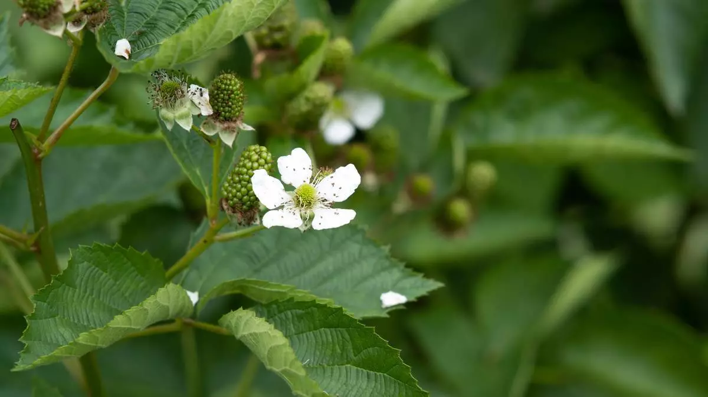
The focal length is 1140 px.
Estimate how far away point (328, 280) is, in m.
0.332
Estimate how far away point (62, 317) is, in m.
0.294
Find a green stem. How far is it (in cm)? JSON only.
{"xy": [36, 202], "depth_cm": 30.2}
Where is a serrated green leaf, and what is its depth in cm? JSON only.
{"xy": [311, 266], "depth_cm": 33.4}
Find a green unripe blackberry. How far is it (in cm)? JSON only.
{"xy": [242, 178], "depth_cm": 30.3}
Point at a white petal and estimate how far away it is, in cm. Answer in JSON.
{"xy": [339, 184], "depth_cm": 31.7}
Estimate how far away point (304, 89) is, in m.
0.385
